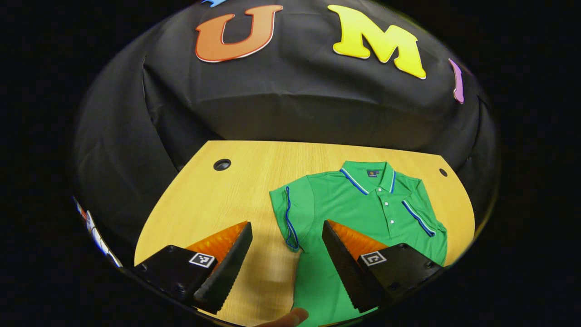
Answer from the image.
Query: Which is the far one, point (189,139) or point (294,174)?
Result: Point (189,139).
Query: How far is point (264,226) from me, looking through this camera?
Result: 233 millimetres.
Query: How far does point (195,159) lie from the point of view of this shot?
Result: 402 millimetres.
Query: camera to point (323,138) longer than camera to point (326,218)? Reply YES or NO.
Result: YES.
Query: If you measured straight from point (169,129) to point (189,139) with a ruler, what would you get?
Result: 114 millimetres.
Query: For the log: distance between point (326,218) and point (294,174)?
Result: 146 millimetres.
